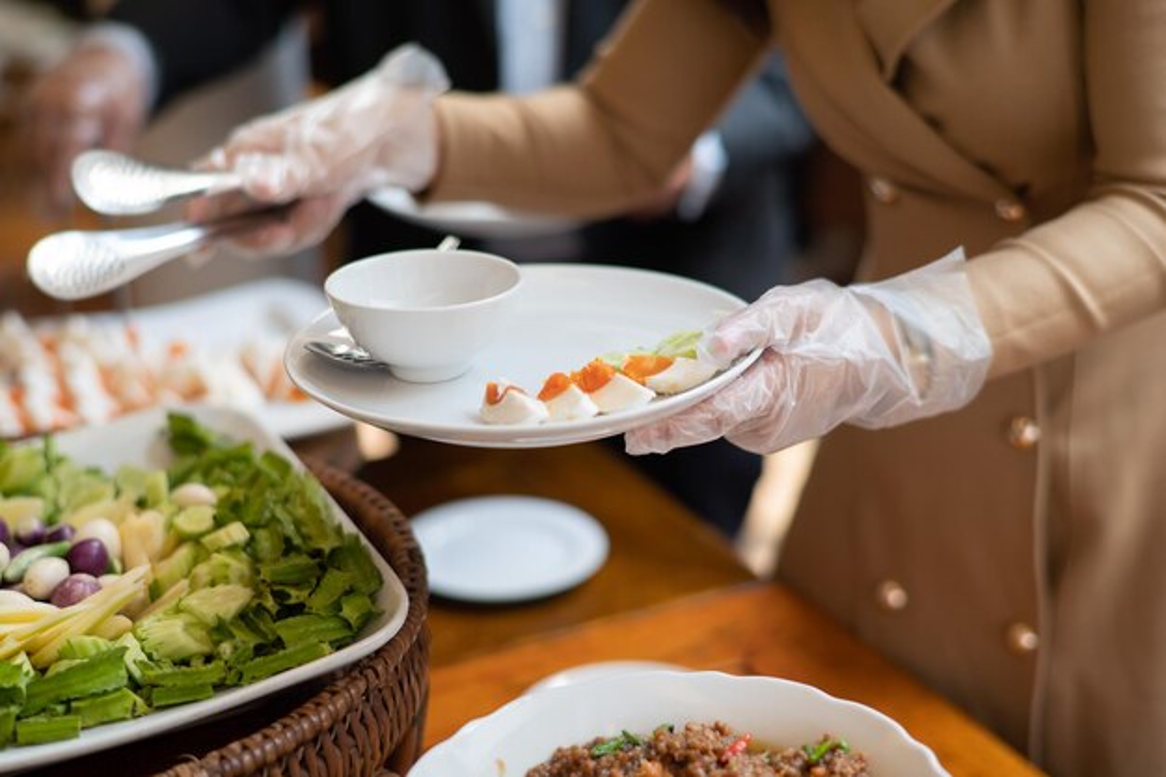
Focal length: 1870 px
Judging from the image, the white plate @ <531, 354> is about 0.243 m long.
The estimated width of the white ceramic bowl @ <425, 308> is 0.093 m.
